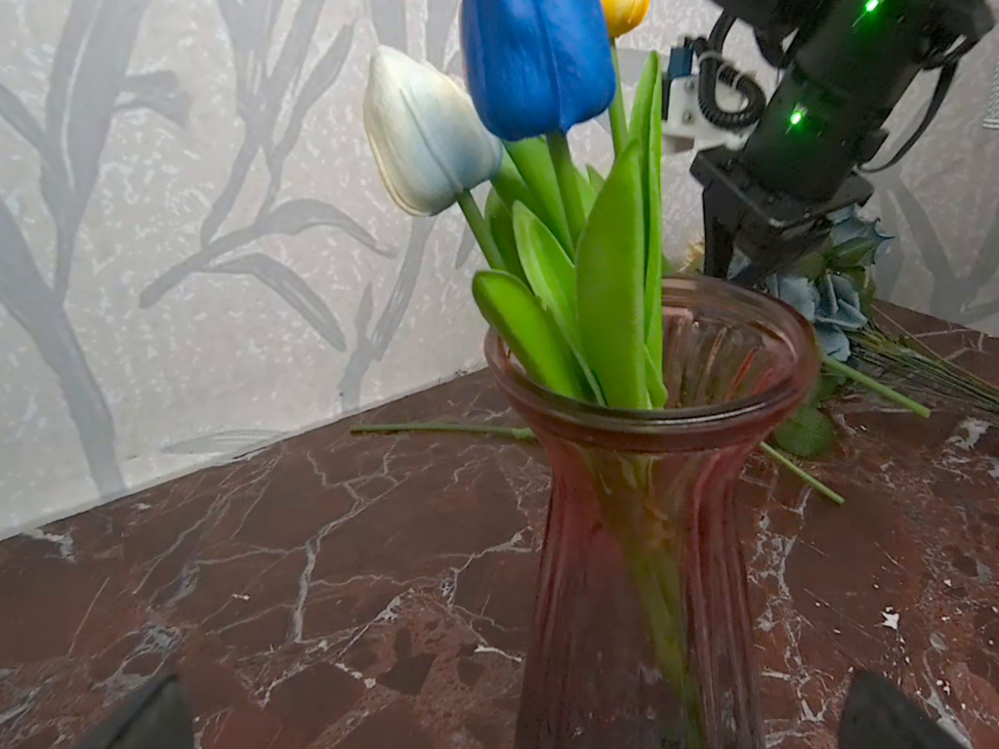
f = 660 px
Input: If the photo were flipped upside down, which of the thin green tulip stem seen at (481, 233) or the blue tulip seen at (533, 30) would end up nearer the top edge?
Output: the thin green tulip stem
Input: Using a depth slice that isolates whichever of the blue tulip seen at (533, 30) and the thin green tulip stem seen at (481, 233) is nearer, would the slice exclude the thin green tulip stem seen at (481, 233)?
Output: yes
